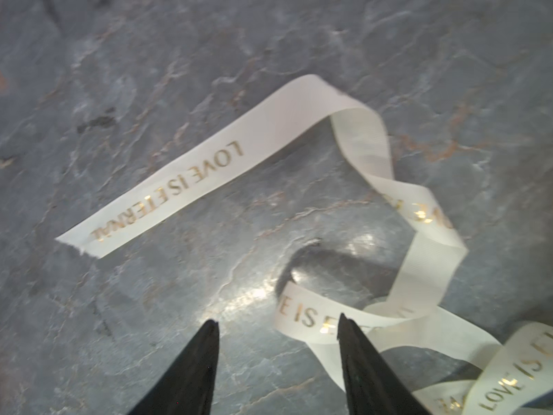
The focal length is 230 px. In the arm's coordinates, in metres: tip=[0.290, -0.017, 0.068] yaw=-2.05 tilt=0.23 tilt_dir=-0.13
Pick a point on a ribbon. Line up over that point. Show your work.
Ribbon: at (299, 312)
Spot straight below the gripper: (283, 260)
Error right in the picture ≈ 0.011 m
Error up in the picture ≈ -0.015 m
Picture right, in the arm's axes = (cos(yaw), sin(yaw)) = (cos(-2.05), sin(-2.05)) = (-0.461, -0.887)
Picture up, in the arm's axes = (-sin(yaw), cos(yaw)) = (0.887, -0.461)
Move = error right × picture right + error up × picture up = 0.011 × (-0.461, -0.887) + (-0.015) × (0.887, -0.461) = (-0.018, -0.003) m
New position = tip + move = (0.290, -0.017) + (-0.018, -0.003) = (0.272, -0.020) m
Distance to move = √((-0.018)² + (-0.003)²) = 0.018 m
Lined up before moving (within 0.02 m)? 0.018 < 0.02, so yes
